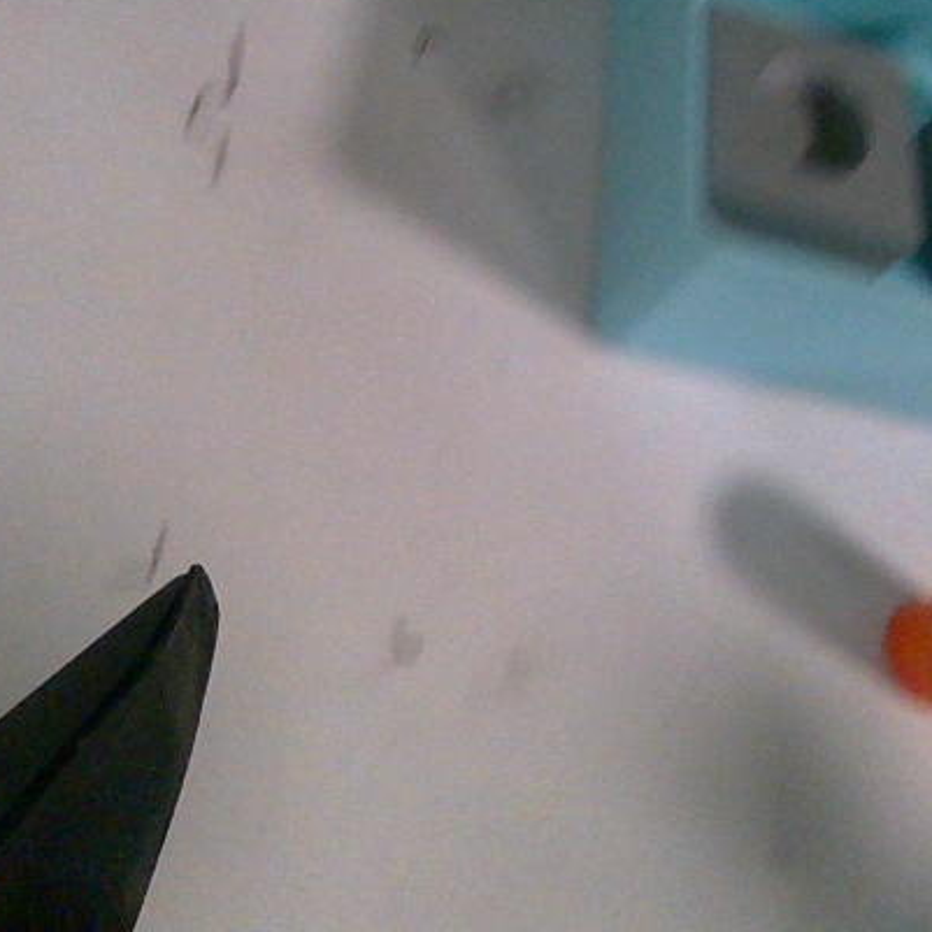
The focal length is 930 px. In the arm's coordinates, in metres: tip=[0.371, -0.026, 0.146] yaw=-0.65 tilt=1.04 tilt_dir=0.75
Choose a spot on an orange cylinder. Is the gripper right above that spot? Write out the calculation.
Orange cylinder: at (921, 640)
Where the gripper would land: (286, 778)
Gap right in the picture ≈ 0.242 m
Gap up in the picture ≈ 0.060 m
Picture right, in the arm's axes = (cos(yaw), sin(yaw)) = (cos(-0.65), sin(-0.65)) = (0.796, -0.605)
Picture up, in the arm's axes = (-sin(yaw), cos(yaw)) = (0.605, 0.796)
Move = gap right × picture right + gap up × picture up = 0.242 × (0.796, -0.605) + 0.060 × (0.605, 0.796) = (0.229, -0.099) m
Target = tip + move = (0.371, -0.026) + (0.229, -0.099) = (0.600, -0.125) m
Length of the move = √(0.229² + (-0.099)²) = 0.249 m
Lined up (within 0.02 m)? 0.249 ≥ 0.02, so no
